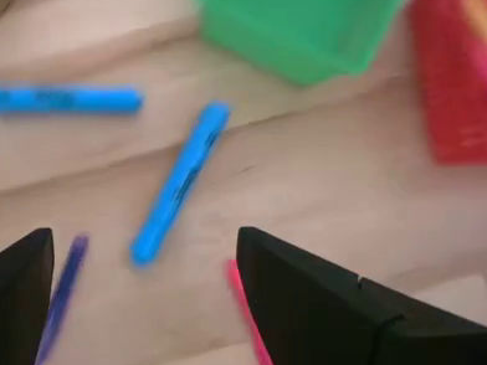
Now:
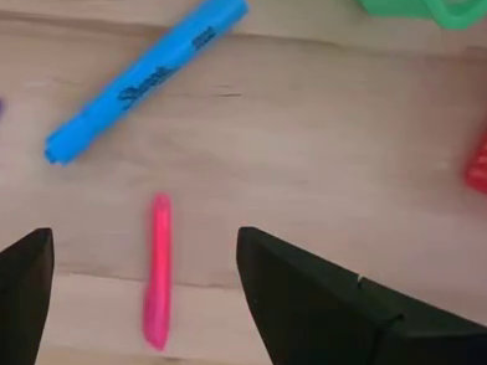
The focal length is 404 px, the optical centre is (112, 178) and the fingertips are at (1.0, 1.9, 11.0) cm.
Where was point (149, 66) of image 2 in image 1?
[183, 171]
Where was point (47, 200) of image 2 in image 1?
[147, 301]
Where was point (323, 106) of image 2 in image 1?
[308, 152]
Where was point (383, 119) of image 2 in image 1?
[353, 145]
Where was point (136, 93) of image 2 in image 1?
[181, 193]
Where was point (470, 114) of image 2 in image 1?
[410, 118]
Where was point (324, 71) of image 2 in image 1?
[296, 130]
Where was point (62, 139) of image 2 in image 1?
[143, 243]
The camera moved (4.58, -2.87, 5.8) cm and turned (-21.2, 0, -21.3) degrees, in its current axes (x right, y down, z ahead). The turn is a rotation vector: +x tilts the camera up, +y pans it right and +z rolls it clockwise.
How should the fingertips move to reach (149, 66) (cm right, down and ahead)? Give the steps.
In image 1: (183, 171)
Lens distortion: small
Corrected for the turn = (183, 171) rotated by (21.2, 0, 21.3) degrees = (214, 46)
Disparity in x = 214 - 149 = 65 px
Pixels from centre = 214 - 112 = 102 px
Depth = (focal length * move right - pixels from centre * move ahead) / disparity = (404 * 4.58 - 102 * 5.8) / 65 = (1850.32 - 591.6) / 65 = 1258.72 / 65 = 19.4 cm
Right of the camera = (x - centre x) * depth / focal length = (149 - 112) * 19.4 / 404 = 1.8 cm
Down from the camera = (y - centre y) * depth / focal length = (66 - 178) * 19.4 / 404 = -5.4 cm
From the fingertips = (right, down, depth) - fingertips = (1.8, -5.4, 19.4) - (1.0, 1.9, 11.0) = (0.8, -7.3, 8.4) cm
Between the fingers? no
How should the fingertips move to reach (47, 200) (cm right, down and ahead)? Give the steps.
In image 1: (147, 301)
Lens distortion: small
Corrected for the turn = (147, 301) rotated by (21.2, 0, 21.3) degrees = (127, 155)
Disparity in x = 127 - 47 = 80 px
Pixels from centre = 127 - 112 = 15 px
Depth = (focal length * move right - pixels from centre * move ahead) / disparity = (404 * 4.58 - 15 * 5.8) / 80 = (1850.32 - 87) / 80 = 1763.32 / 80 = 22.0 cm
Right of the camera = (x - centre x) * depth / focal length = (47 - 112) * 22.0 / 404 = -3.5 cm
Down from the camera = (y - centre y) * depth / focal length = (200 - 178) * 22.0 / 404 = 1.2 cm
From the fingertips = (right, down, depth) - fingertips = (-3.5, 1.2, 22.0) - (1.0, 1.9, 11.0) = (-4.5, -0.7, 11.0) cm
Between the fingers? no
